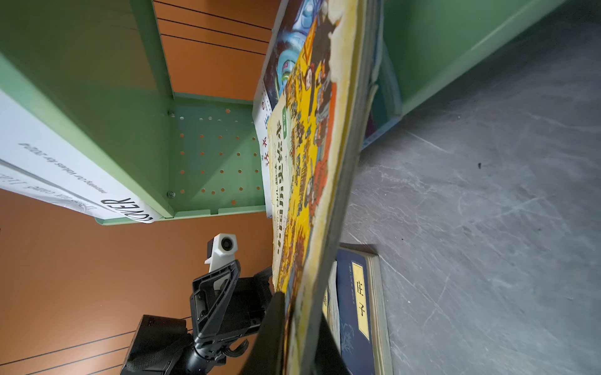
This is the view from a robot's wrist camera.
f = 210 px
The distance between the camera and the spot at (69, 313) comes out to 22.7 inches.
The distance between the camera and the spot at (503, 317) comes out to 6.7 inches.
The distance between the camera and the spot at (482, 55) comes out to 3.1 inches.
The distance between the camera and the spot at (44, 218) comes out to 23.4 inches.
